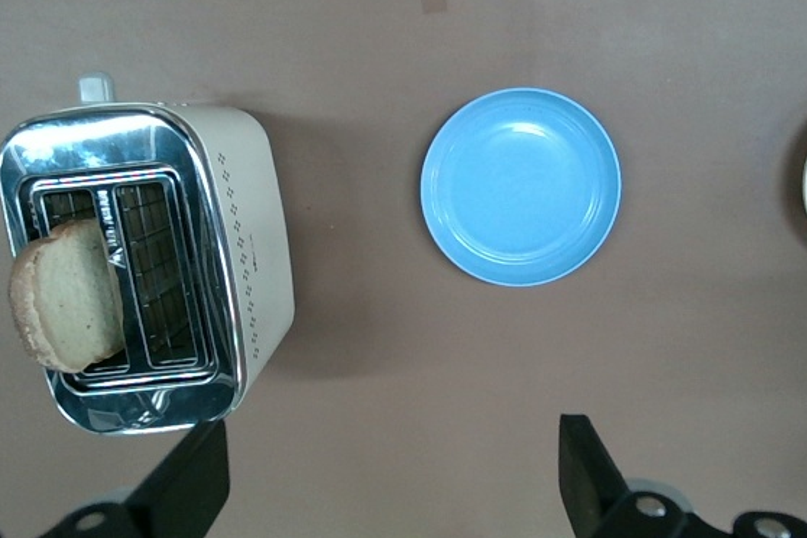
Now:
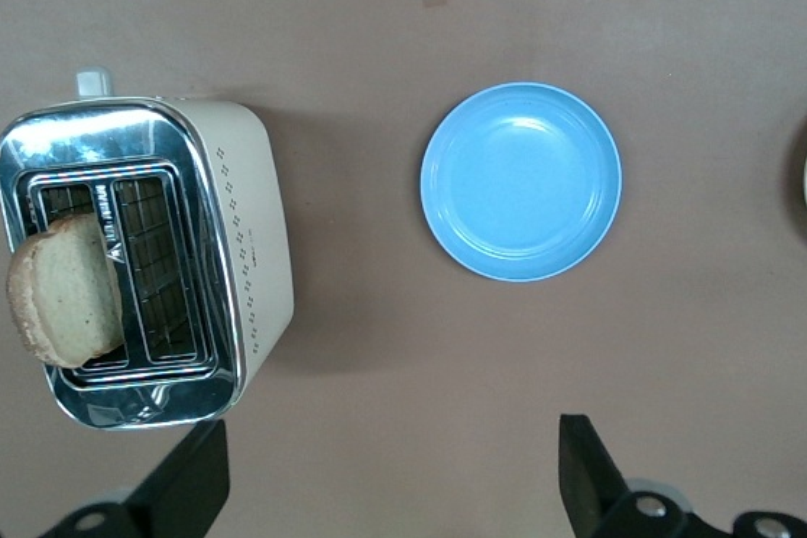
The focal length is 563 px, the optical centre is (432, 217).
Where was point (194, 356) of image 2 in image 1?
[195, 361]
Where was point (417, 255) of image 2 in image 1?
[417, 260]
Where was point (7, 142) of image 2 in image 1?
[10, 148]
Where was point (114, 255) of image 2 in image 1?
[116, 260]
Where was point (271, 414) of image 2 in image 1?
[271, 419]
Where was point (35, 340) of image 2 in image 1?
[36, 345]
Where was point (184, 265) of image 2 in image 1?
[185, 270]
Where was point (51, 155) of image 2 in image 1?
[53, 161]
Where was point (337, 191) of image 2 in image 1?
[338, 196]
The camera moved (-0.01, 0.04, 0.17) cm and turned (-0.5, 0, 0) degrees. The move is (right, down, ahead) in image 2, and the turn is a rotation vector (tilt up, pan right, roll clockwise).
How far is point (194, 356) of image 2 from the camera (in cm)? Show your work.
Same point in image 1: (195, 361)
Lens distortion: small
Without the rotation = (195, 361) rotated by (0.5, 0, 0) degrees = (196, 356)
Disparity in x = 196 - 194 = 2 px, too small to triangulate
Depth ~ 42.0 cm
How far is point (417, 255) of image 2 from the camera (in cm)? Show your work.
Same point in image 1: (417, 260)
Lens distortion: small
Without the rotation = (417, 260) rotated by (0.5, 0, 0) degrees = (417, 255)
Disparity in x = 417 - 417 = 0 px, too small to triangulate
Depth ~ 58.9 cm
